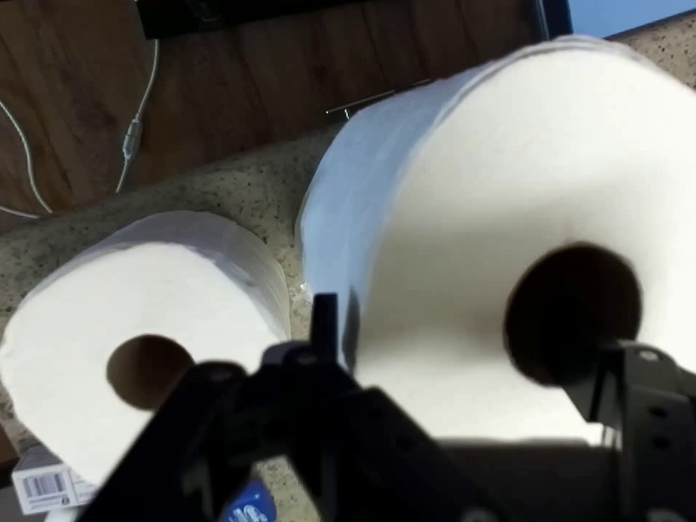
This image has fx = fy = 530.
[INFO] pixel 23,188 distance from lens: 1164 millimetres
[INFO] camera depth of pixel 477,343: 158 millimetres
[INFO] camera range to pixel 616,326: 164 millimetres
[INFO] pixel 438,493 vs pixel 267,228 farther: Pixel 267,228
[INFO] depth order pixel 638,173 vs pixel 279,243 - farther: Pixel 279,243
